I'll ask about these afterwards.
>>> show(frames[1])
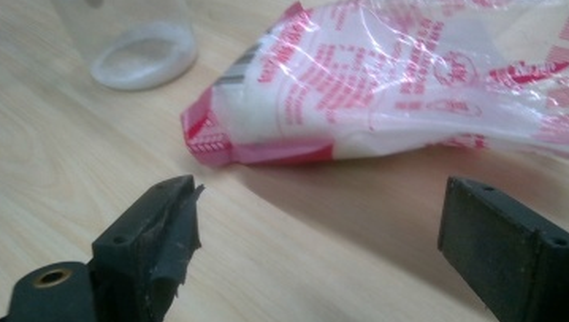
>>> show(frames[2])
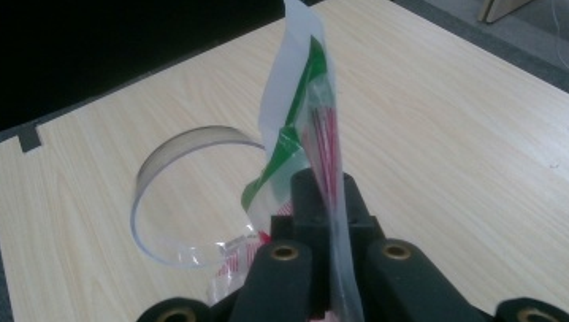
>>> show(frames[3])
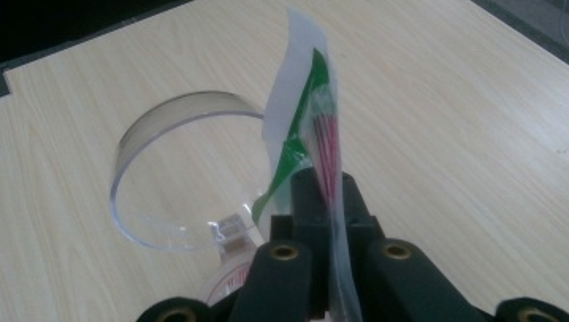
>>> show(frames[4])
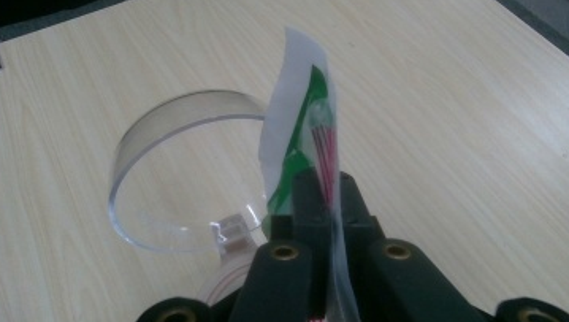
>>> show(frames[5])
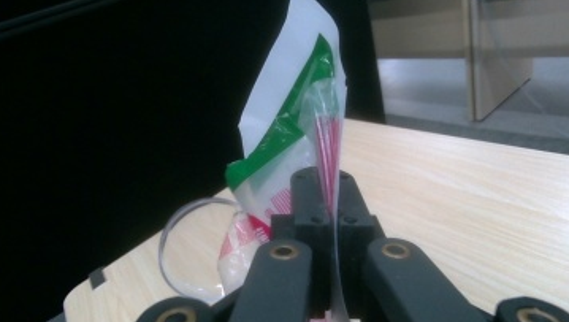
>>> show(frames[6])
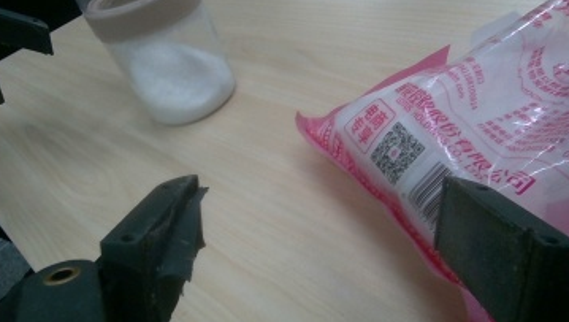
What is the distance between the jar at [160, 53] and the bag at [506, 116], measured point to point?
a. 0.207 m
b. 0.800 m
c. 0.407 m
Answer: a.
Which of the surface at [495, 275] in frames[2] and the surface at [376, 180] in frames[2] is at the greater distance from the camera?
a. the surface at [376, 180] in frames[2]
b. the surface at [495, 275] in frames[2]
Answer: a.
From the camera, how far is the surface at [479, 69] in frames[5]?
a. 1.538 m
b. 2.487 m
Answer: a.
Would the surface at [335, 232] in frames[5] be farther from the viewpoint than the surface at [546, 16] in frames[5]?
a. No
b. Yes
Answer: a.
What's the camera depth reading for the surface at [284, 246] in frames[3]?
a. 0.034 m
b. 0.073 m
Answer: b.
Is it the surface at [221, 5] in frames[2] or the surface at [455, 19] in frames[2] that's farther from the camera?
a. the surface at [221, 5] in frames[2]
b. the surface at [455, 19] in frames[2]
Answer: b.
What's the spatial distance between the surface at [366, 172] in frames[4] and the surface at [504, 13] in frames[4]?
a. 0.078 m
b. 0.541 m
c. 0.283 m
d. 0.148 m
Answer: c.
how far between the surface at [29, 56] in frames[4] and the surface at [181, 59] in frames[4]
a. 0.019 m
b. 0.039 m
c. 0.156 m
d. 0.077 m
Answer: c.
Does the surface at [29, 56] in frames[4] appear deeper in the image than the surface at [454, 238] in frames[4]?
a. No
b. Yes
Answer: b.
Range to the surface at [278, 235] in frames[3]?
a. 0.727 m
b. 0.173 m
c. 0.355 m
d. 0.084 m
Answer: d.
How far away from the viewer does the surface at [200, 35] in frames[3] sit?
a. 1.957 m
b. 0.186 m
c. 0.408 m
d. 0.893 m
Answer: c.
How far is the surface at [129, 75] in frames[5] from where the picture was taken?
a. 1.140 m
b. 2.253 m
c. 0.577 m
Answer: a.
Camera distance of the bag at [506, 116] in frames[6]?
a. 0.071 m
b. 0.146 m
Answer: b.
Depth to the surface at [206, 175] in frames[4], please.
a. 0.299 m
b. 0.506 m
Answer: a.
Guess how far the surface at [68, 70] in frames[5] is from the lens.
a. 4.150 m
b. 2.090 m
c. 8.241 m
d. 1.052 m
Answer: d.
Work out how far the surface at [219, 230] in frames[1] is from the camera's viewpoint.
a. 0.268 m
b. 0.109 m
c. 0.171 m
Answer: c.
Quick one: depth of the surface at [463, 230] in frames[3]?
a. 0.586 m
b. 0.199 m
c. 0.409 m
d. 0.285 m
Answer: d.
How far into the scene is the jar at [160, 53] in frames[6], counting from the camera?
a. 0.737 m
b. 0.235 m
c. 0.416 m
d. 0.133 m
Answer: b.
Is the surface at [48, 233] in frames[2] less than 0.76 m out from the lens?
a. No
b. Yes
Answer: b.
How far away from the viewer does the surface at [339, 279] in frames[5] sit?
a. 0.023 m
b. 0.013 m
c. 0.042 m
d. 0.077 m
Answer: d.
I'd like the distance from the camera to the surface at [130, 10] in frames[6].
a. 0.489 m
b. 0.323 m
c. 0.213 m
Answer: c.
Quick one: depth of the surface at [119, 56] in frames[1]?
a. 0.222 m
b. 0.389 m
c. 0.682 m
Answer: a.
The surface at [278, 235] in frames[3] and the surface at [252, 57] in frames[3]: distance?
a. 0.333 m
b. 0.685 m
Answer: a.
